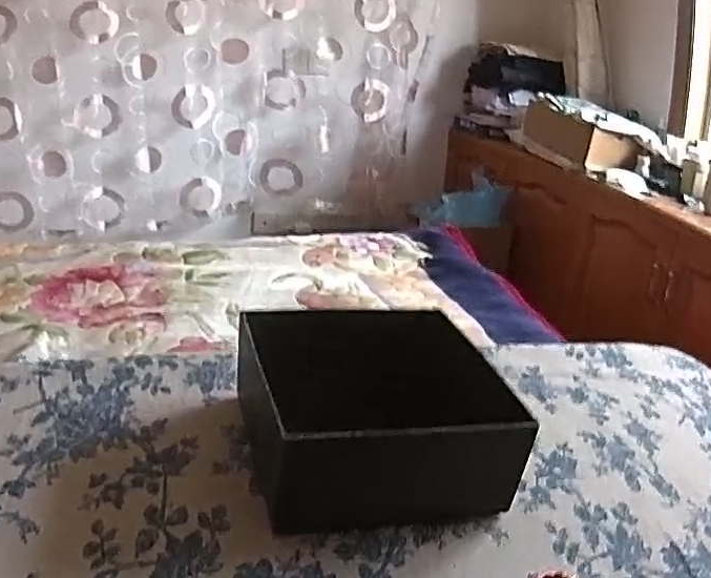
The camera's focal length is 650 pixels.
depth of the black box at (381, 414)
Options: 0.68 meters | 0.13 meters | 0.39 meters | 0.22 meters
0.39 meters
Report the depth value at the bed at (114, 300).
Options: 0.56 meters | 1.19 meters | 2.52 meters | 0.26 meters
1.19 meters
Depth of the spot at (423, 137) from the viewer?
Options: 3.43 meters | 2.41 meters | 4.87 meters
2.41 meters
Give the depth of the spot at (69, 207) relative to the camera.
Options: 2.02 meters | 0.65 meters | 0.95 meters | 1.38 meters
2.02 meters
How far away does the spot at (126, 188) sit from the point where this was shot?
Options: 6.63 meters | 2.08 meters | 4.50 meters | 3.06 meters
2.08 meters
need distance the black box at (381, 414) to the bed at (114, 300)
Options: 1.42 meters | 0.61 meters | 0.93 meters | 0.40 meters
0.93 meters
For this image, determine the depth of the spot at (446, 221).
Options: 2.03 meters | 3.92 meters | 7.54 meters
2.03 meters
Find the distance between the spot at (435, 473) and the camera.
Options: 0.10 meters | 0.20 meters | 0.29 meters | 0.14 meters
0.29 meters
